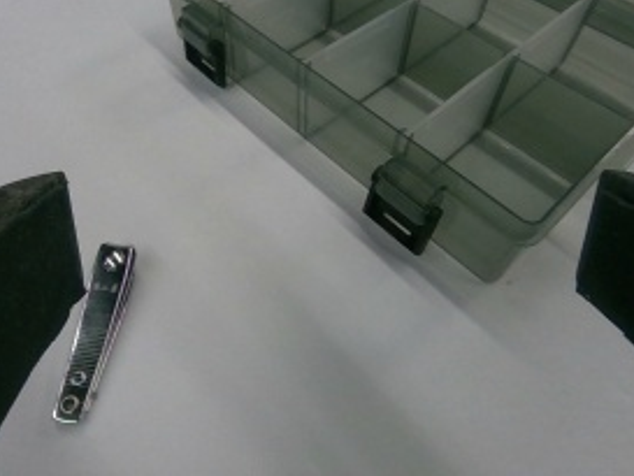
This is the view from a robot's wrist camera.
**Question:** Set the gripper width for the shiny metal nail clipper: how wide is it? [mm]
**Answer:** 12 mm

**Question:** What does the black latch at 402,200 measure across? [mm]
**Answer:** 27 mm

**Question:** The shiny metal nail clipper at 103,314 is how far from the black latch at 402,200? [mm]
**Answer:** 105 mm

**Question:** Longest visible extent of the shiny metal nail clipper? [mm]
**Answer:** 55 mm

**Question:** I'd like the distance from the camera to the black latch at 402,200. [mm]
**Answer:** 169 mm

